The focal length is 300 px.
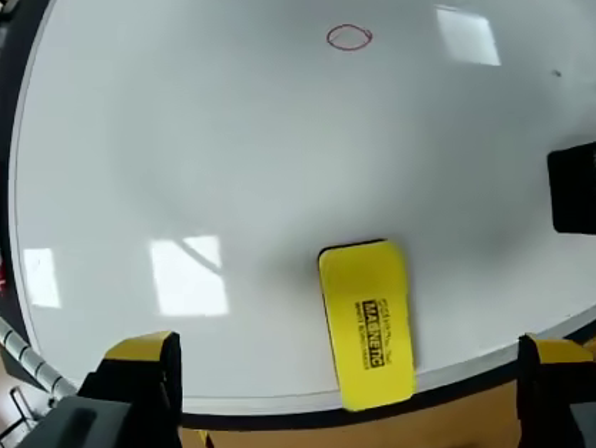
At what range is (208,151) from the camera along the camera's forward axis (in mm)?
195

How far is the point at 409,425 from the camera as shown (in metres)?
0.986

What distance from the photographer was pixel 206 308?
0.197m

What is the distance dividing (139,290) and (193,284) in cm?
4.7

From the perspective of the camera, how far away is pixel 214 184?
195 millimetres

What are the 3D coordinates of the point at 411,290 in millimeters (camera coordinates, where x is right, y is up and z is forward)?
(76, -46, 192)

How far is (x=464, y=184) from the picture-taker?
18.8cm

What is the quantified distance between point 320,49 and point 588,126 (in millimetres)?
273

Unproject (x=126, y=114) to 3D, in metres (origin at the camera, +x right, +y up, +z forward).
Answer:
(-0.138, 0.081, 0.196)

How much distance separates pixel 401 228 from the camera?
191 millimetres

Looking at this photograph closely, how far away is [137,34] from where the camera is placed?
19.5 cm

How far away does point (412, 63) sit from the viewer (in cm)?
18.8

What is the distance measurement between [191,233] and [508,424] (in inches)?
65.45

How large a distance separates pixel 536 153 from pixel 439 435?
135.1cm

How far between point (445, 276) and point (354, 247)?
0.076 m

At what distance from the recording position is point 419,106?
188 millimetres

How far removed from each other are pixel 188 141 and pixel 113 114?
0.079 m

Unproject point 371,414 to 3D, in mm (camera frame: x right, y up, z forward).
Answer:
(51, -153, 200)
